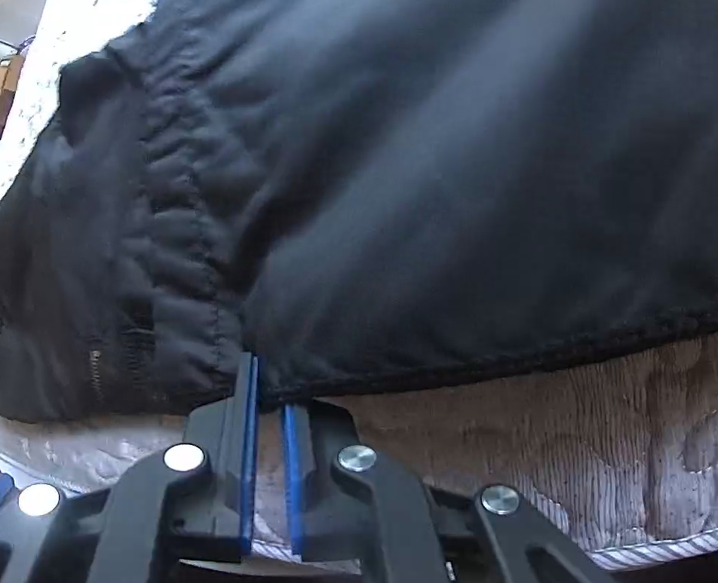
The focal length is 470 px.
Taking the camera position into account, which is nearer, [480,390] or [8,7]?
[480,390]

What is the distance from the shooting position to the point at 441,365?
4.66 inches

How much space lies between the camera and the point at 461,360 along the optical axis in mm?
116

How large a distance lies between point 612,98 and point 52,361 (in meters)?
0.347

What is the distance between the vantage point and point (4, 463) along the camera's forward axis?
0.408 meters

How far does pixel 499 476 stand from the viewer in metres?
0.147

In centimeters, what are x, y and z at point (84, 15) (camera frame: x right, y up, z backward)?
(-37.8, 39.9, -49.5)

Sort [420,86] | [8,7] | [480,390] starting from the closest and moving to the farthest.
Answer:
[420,86] → [480,390] → [8,7]

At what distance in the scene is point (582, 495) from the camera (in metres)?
0.131

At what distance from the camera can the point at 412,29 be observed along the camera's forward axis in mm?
118

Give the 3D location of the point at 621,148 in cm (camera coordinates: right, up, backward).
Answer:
(6.2, 3.1, -9.2)

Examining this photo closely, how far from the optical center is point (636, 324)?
0.096 metres

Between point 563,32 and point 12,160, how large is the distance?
29.40 inches

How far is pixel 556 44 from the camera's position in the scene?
3.74 inches

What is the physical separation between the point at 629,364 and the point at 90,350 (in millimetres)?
259

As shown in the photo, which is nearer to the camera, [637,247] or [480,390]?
[637,247]

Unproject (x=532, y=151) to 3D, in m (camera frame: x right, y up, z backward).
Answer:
(0.041, 0.031, -0.100)

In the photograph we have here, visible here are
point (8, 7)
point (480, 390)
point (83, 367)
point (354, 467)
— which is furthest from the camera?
point (8, 7)

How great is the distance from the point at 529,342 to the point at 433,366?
0.026m

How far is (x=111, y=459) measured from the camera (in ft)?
0.852

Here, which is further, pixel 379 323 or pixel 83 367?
pixel 83 367

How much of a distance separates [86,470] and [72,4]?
2.392ft

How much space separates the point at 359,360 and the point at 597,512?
0.321 feet
